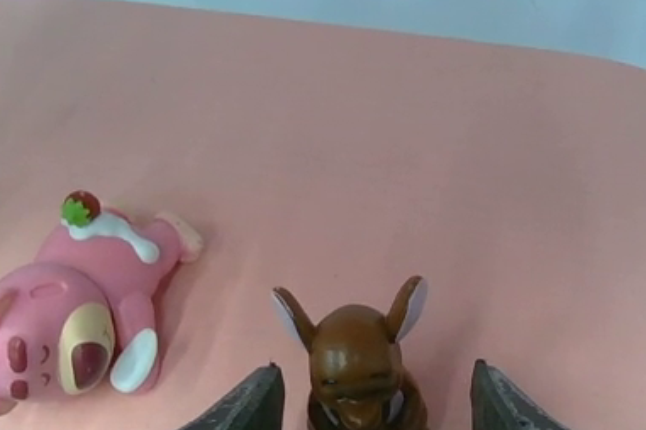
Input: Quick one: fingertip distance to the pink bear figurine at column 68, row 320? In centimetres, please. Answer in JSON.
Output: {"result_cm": 7.4}
